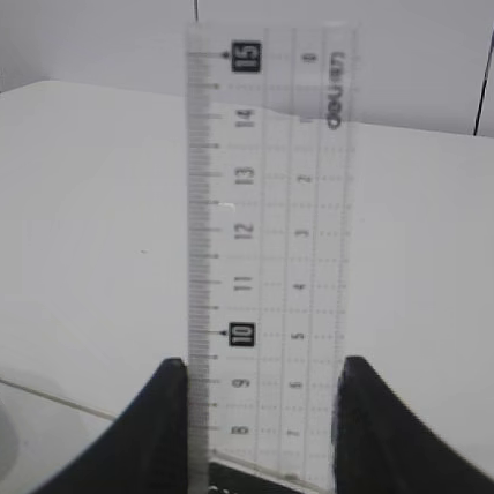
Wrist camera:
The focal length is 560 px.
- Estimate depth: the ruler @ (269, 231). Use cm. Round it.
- 11 centimeters
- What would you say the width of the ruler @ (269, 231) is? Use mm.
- 31 millimeters
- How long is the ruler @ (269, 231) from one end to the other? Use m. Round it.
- 0.09 meters
